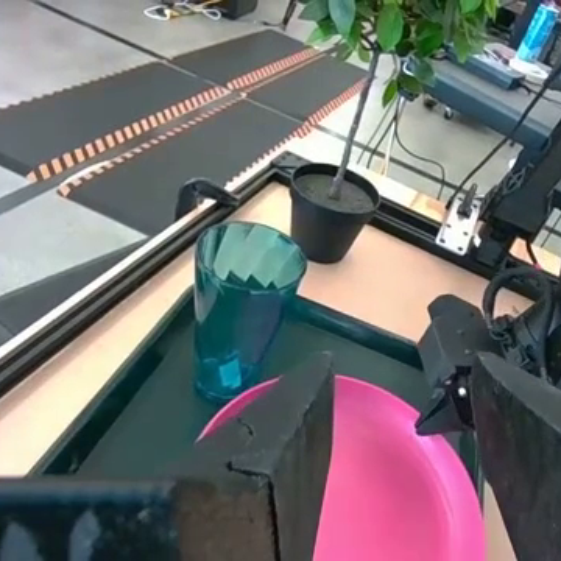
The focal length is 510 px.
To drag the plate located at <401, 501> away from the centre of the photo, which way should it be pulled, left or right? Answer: right
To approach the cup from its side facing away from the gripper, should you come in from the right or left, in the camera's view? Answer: left
